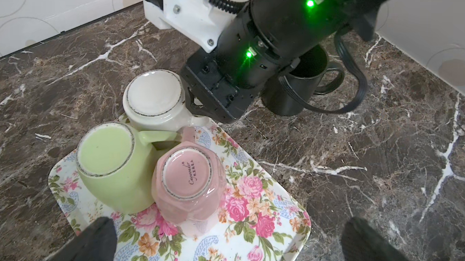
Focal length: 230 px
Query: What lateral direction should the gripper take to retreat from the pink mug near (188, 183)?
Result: right
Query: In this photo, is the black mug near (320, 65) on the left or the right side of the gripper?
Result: right
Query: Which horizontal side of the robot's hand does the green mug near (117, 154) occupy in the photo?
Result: left
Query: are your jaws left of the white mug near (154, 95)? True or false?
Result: false
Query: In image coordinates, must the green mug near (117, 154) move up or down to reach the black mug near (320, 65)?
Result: up
